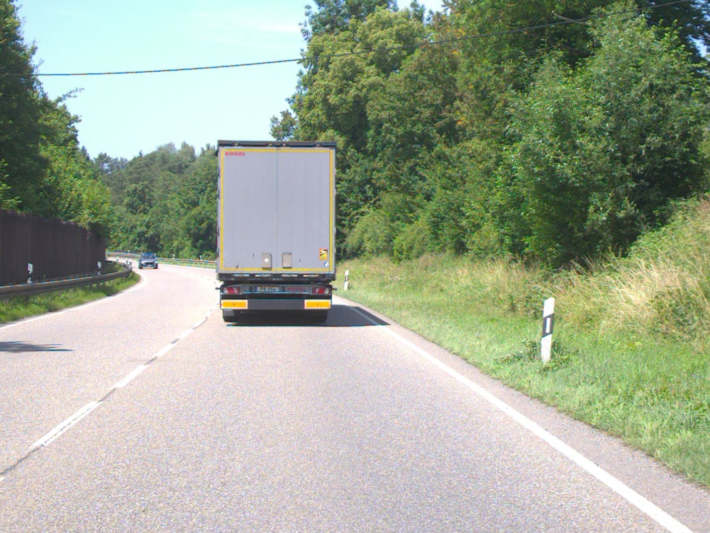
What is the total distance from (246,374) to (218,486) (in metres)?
10.1

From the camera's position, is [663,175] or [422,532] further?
[663,175]

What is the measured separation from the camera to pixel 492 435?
1447cm

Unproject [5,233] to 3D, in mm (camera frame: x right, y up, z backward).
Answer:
(-10816, 1005, -53218)

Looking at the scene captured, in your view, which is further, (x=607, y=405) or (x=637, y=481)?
(x=607, y=405)

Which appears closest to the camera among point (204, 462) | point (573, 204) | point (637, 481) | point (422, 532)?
point (422, 532)

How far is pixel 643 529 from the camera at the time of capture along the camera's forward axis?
9.57m

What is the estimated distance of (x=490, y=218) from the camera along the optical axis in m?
66.1

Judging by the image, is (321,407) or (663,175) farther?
(663,175)

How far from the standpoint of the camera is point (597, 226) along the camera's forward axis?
141 ft

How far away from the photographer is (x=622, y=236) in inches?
1666

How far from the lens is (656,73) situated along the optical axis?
43443 mm

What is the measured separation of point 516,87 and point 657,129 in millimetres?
6440

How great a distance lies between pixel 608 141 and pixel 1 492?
3200 cm

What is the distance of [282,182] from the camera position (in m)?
36.1

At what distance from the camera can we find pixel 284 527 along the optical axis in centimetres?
959

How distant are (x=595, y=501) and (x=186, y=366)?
510 inches

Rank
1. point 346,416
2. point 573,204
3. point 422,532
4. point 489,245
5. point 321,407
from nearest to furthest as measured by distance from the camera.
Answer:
point 422,532, point 346,416, point 321,407, point 573,204, point 489,245

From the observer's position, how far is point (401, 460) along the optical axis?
12.6 m

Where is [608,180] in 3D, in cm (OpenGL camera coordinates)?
(624, 210, -4259)

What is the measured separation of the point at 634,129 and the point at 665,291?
1282 cm

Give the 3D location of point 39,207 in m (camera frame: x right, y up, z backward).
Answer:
(-11.54, 2.14, -62.89)

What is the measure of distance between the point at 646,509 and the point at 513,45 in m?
45.8
